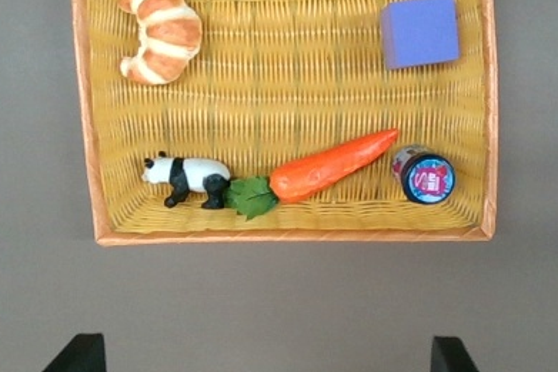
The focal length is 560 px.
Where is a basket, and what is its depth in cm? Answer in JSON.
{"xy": [287, 81], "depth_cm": 58.7}
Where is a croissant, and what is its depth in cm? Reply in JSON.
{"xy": [170, 24], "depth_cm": 53.3}
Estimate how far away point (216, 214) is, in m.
0.575
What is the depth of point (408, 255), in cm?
60.8
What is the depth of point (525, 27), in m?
0.584
